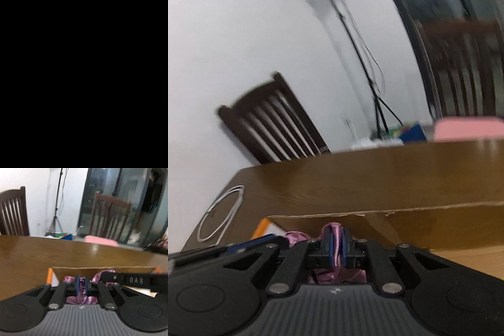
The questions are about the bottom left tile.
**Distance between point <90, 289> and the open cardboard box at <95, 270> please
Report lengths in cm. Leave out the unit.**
12.0

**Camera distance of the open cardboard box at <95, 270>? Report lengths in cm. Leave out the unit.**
21.5

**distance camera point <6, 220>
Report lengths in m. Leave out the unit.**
0.434

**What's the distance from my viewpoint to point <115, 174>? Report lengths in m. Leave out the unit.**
1.255

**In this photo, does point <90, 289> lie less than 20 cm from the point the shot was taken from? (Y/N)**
Y

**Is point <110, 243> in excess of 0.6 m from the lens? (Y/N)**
Y

